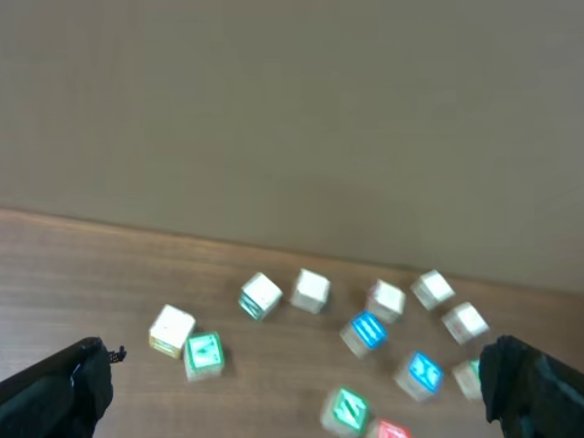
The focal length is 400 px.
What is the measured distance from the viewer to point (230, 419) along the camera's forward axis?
13.86 inches

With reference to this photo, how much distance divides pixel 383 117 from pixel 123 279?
11.84 inches

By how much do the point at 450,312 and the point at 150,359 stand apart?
14.24 inches

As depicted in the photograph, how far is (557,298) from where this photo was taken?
1.891ft

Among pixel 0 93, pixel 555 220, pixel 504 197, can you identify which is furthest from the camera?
pixel 555 220

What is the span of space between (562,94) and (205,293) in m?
0.383

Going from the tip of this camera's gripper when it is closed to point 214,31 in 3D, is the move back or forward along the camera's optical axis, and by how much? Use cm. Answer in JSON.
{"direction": "forward", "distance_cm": 18.4}

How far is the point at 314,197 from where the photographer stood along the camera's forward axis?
1.368 feet

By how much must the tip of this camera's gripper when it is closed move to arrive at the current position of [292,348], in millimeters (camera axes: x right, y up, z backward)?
(0, -101, -315)

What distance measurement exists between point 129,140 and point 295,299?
9.03 inches

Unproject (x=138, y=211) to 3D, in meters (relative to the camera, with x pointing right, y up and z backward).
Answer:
(-0.164, 0.008, -0.425)

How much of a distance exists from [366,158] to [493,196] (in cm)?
15.9

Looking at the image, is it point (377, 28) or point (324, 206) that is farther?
point (324, 206)

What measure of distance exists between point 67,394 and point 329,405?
12.81 inches

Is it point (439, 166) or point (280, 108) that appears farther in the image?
point (439, 166)

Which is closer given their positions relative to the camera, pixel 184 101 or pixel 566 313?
pixel 184 101

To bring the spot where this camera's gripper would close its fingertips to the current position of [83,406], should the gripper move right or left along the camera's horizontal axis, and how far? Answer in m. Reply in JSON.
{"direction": "left", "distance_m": 0.047}

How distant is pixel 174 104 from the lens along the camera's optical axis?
1.065ft

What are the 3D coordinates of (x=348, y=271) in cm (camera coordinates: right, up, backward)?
(7.1, -6.6, -49.5)

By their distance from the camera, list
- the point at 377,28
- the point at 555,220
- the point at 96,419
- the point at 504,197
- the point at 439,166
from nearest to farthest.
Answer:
1. the point at 96,419
2. the point at 377,28
3. the point at 439,166
4. the point at 504,197
5. the point at 555,220

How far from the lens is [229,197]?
0.413 meters

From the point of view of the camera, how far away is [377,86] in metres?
0.317

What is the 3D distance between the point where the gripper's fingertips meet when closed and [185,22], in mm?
258

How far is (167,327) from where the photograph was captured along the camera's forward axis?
358 millimetres

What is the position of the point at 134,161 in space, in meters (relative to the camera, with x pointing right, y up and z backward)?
(-0.147, 0.054, -0.372)

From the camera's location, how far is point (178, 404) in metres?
0.349

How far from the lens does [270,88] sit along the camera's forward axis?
0.316 meters
